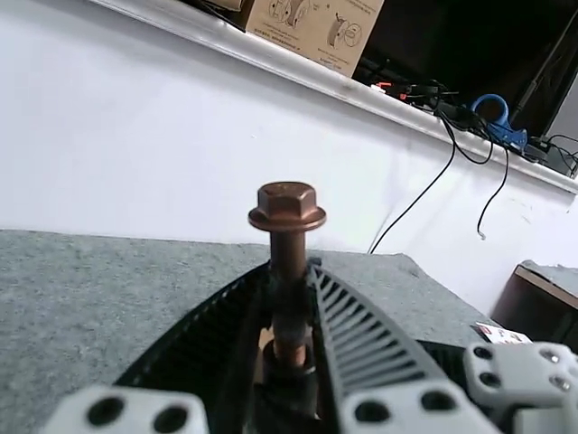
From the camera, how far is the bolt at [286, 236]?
12.1 cm
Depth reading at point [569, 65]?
96.1 cm
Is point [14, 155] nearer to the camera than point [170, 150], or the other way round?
point [14, 155]
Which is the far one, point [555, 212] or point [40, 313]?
point [555, 212]
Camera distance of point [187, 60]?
44.7 cm
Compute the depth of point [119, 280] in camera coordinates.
40.9 cm
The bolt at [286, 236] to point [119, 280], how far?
33.9 cm
